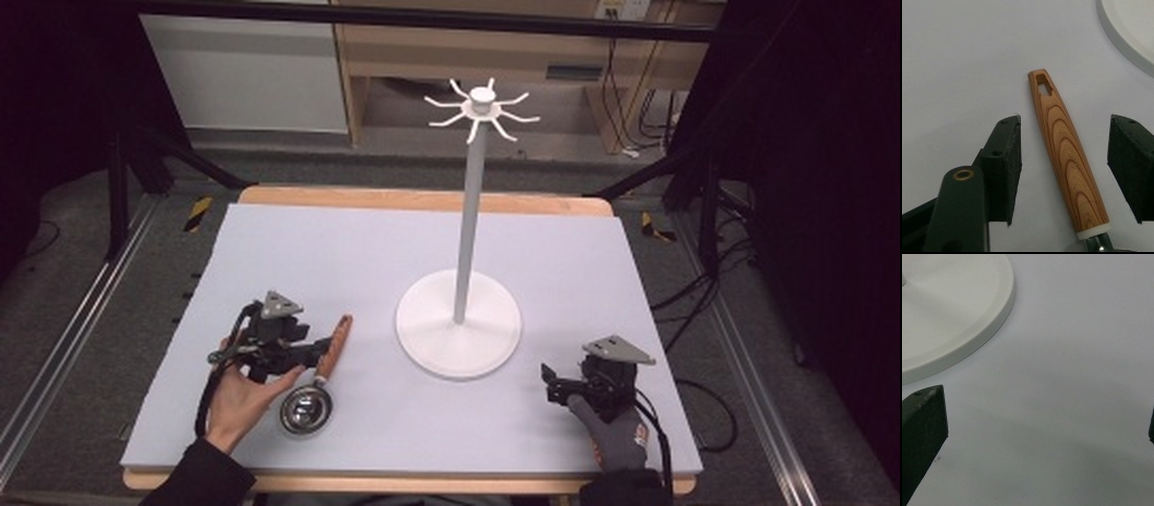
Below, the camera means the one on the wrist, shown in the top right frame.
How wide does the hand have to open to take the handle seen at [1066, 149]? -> 0.8 inches.
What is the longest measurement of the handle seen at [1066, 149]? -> 4.6 inches.
